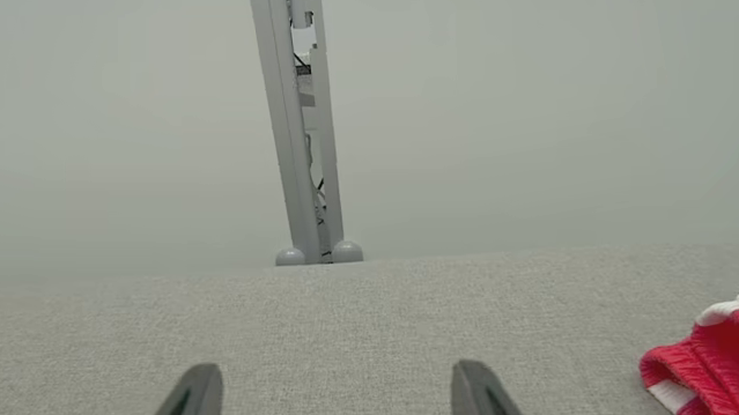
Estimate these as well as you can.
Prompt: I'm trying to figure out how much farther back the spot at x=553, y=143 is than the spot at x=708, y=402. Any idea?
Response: 0.47 m

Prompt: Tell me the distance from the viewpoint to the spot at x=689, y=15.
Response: 0.64 m

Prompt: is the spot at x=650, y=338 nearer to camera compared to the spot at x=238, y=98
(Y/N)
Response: Y

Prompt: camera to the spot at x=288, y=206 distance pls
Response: 0.72 m

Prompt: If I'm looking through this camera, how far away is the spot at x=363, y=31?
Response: 0.65 m

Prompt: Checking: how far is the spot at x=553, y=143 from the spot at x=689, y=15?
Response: 0.17 m

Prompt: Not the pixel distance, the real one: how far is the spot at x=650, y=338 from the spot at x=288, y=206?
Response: 0.49 m

